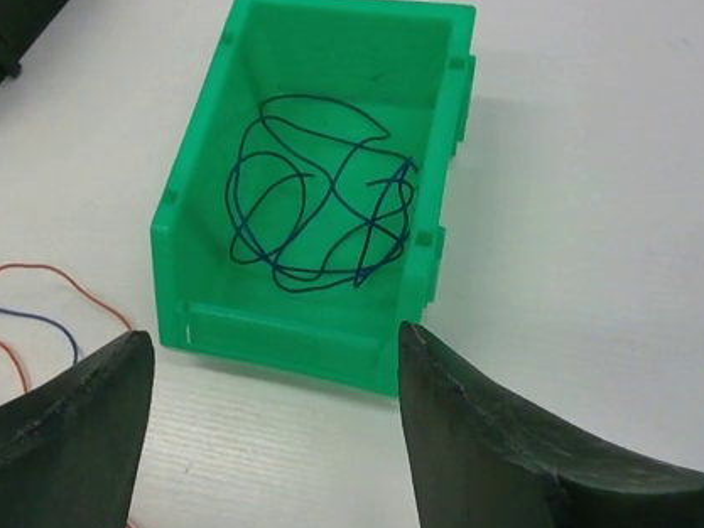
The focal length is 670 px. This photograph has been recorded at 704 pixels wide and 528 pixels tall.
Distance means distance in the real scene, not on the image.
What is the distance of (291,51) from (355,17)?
0.051 meters

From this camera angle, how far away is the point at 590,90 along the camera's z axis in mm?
388

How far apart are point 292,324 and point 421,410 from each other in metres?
0.182

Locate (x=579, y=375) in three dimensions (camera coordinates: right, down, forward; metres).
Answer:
(0.108, 0.053, 0.326)

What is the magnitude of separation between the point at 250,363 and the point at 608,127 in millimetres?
234

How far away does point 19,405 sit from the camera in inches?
3.75

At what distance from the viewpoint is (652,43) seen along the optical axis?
397 millimetres

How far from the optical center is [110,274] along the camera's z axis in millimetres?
366

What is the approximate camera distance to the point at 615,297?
340 mm

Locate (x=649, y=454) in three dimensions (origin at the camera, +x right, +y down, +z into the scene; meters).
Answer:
(0.133, 0.086, 0.311)

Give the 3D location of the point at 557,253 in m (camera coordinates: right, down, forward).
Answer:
(0.105, -0.005, 0.351)

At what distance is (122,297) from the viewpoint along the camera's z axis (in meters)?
0.360

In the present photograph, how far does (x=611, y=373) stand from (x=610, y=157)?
4.69 inches

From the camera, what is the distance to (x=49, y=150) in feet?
1.321

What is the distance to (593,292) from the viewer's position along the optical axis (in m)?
0.342

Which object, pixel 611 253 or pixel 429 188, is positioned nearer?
pixel 429 188

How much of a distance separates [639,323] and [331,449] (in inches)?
6.33

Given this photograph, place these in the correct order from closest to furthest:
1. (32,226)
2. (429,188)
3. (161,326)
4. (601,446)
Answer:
(601,446)
(429,188)
(161,326)
(32,226)

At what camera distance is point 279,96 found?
0.397 meters

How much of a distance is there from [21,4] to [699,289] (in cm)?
43.0

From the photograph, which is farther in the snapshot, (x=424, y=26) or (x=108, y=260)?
(x=108, y=260)

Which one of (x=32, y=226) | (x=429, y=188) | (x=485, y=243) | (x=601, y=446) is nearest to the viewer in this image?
(x=601, y=446)
